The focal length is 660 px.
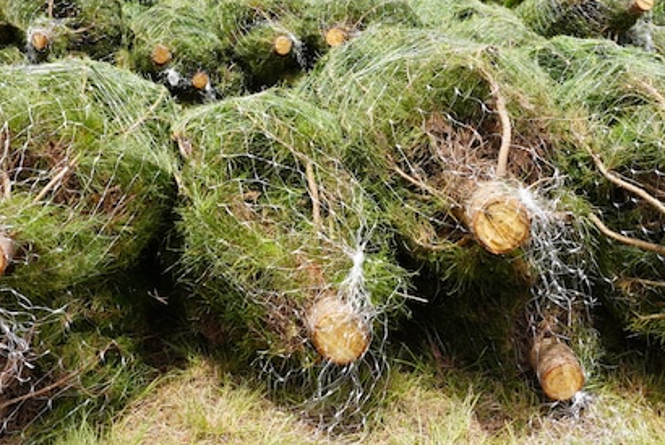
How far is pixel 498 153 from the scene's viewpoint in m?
2.74

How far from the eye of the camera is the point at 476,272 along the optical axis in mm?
2805

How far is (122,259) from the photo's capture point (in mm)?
2942

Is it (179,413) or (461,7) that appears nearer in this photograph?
(179,413)

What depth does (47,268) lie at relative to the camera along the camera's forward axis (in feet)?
8.31

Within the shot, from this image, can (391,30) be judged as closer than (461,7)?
Yes

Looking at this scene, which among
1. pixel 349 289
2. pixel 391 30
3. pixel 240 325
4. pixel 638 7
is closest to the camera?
pixel 349 289

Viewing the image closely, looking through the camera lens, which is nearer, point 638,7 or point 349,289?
point 349,289

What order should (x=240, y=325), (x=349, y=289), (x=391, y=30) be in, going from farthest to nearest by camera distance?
(x=391, y=30) > (x=240, y=325) > (x=349, y=289)

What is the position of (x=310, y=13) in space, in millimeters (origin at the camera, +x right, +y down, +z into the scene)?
(-196, -1883, 5775)

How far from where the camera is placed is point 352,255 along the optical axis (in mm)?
2672

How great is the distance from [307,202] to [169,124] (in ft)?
3.46

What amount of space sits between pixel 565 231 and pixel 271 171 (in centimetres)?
130

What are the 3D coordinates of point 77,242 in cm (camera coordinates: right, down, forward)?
(-99, 7, 262)

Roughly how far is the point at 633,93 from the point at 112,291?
8.25 ft

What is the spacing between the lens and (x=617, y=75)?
3.05 metres

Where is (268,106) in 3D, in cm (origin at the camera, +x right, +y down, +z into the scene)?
(-31, -57, 315)

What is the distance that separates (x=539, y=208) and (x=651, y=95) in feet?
2.85

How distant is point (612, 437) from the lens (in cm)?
286

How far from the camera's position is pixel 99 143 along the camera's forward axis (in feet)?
9.32

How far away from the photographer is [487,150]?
112 inches

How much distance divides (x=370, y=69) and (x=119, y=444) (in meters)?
2.01

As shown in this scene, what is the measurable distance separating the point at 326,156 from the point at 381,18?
3.08 meters
